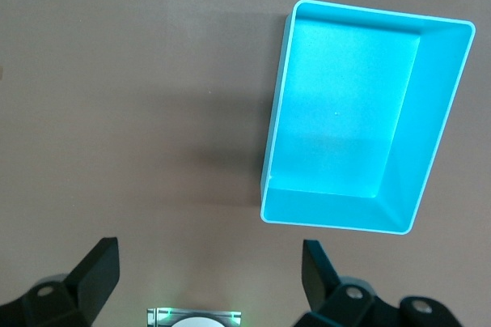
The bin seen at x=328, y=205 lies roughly 16.5 inches from the fingertips.
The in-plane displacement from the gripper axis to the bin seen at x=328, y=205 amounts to 7.0 inches to the right and 4.2 inches down.
